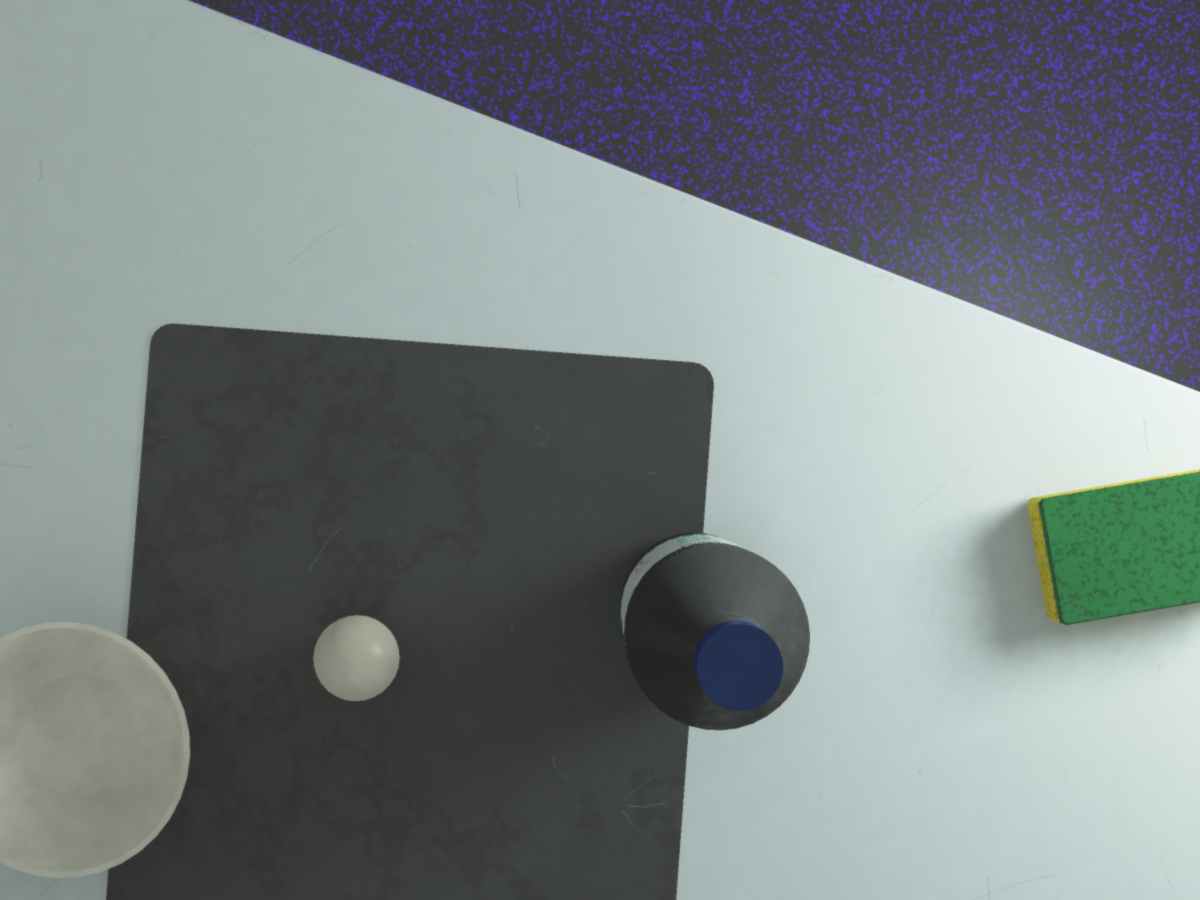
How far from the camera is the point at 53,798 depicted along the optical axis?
2.967 ft

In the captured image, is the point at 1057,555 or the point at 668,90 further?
the point at 668,90

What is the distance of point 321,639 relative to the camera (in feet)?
2.885

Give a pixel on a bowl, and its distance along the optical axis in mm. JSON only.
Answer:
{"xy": [84, 749], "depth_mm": 905}

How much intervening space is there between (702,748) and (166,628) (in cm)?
28.4

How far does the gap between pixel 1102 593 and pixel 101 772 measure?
516 mm

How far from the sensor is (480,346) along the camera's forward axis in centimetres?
91.3

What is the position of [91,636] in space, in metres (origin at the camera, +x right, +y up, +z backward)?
(-0.254, -0.093, -0.881)

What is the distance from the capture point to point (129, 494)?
91.2 centimetres

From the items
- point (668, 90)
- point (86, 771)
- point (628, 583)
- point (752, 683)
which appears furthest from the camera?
point (668, 90)

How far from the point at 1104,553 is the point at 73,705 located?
0.529 meters

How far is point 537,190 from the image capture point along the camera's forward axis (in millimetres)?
915

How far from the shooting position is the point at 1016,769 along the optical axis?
0.910 m

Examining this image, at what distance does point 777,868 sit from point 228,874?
0.283 meters

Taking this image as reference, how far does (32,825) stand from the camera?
35.16 inches

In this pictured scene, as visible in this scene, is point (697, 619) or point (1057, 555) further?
point (1057, 555)

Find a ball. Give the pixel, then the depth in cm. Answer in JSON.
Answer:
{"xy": [356, 658], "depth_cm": 86.7}

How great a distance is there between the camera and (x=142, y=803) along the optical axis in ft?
2.935

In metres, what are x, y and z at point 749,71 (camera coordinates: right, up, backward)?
(0.142, 0.361, -1.679)
